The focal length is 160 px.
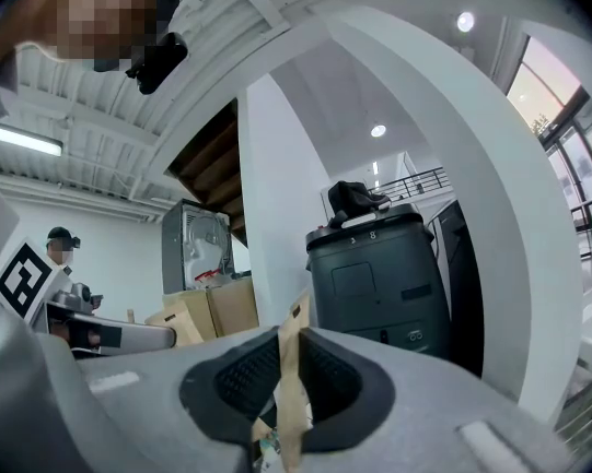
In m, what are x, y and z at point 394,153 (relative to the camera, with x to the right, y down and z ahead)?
(3.799, -3.228, 5.561)

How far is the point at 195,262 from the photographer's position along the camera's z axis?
1.255 metres

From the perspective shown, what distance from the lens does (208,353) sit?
5.8 cm

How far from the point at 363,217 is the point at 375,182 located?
6552mm

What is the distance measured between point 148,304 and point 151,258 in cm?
80.2

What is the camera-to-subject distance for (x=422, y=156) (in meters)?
5.038

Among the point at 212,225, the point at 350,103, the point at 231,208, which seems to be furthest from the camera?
the point at 350,103

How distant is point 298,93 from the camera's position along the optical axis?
382.1cm

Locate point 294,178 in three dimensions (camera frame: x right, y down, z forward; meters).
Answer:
(-0.007, -0.505, 1.401)

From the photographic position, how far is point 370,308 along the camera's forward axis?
56.1 cm

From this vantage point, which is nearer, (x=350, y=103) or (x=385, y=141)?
(x=350, y=103)

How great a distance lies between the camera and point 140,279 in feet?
6.671

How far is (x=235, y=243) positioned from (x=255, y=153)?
2.140 meters

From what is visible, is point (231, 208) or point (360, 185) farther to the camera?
point (231, 208)

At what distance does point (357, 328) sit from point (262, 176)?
0.882m

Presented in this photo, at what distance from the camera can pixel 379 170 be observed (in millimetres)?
5971

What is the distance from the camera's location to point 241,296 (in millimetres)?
669

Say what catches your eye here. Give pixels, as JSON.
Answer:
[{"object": "pack", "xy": [291, 369]}]
